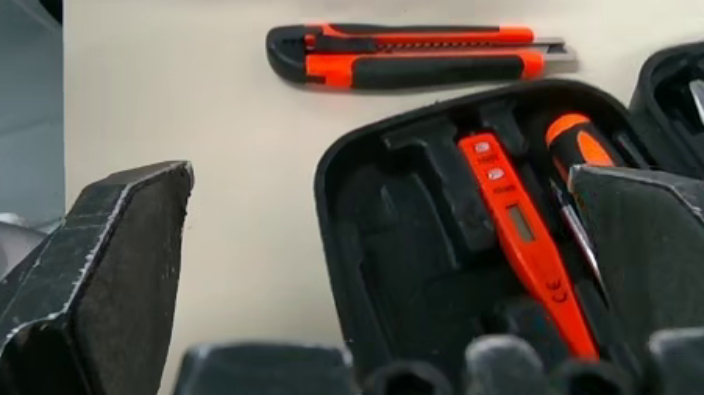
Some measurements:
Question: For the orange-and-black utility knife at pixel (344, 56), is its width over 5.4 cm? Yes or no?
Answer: No

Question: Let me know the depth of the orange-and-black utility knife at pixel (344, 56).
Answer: 30.1 cm

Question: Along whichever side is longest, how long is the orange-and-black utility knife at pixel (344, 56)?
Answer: 15.3 cm

